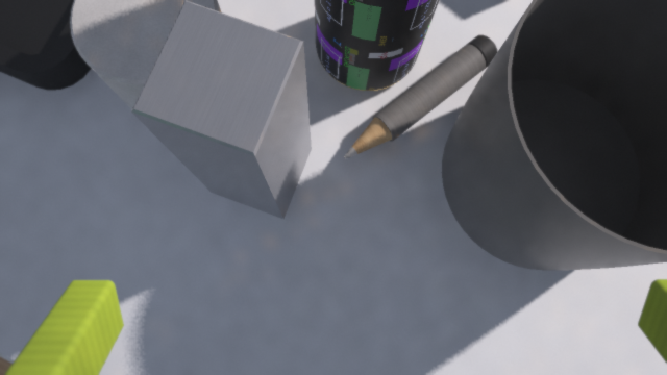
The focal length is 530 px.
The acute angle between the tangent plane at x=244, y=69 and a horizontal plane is 0°.
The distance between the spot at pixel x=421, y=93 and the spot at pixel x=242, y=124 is 13cm.
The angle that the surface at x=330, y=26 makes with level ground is 90°.
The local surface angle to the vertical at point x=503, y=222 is 1°.
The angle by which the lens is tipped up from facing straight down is 13°.
